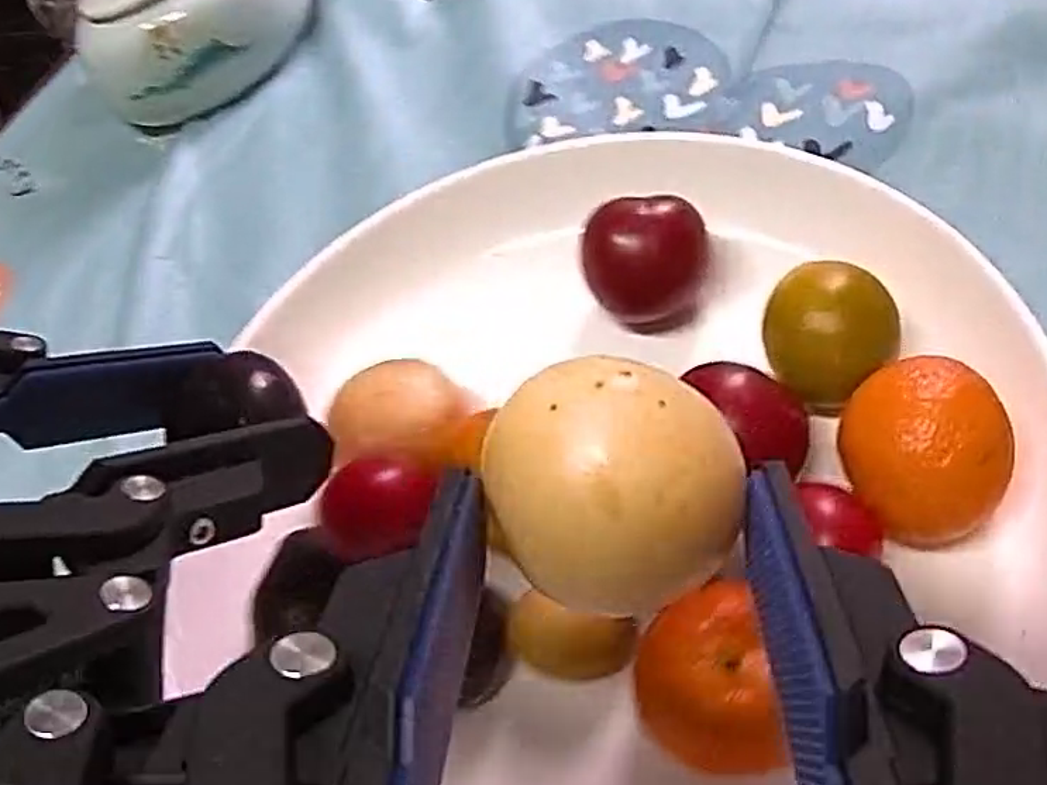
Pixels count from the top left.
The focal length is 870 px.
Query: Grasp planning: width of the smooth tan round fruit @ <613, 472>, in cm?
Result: Approximately 3.5 cm
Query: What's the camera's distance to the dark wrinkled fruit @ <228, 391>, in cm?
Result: Approximately 16.6 cm
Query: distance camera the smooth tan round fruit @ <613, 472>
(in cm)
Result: Approximately 11.4 cm
